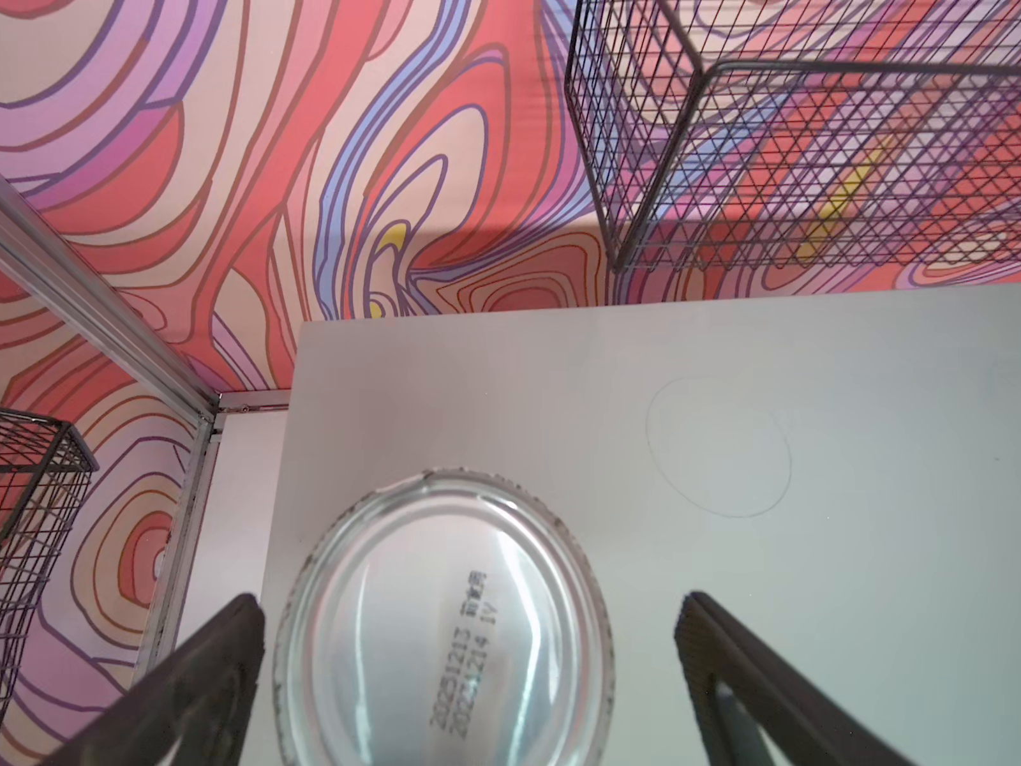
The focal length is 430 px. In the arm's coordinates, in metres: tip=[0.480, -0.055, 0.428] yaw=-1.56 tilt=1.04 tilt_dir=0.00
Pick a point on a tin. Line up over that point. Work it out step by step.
Tin: at (444, 623)
Going straight down, the gripper lands at: (467, 623)
Error right in the image ≈ -0.004 m
Error up in the image ≈ -0.001 m
Image right, in the arm's axes = (cos(yaw), sin(yaw)) = (cos(-1.56), sin(-1.56)) = (0.011, -1.000)
Image up, in the arm's axes = (-sin(yaw), cos(yaw)) = (1.000, 0.011)
Move = error right × image right + error up × image up = -0.004 × (0.011, -1.000) + (-0.001) × (1.000, 0.011) = (-0.001, 0.004) m
Target = tip + move = (0.480, -0.055) + (-0.001, 0.004) = (0.479, -0.051) m
Length of the move = √((-0.001)² + 0.004²) = 0.004 m
Lined up before the move (within 0.02 m)? 0.004 < 0.02, so yes
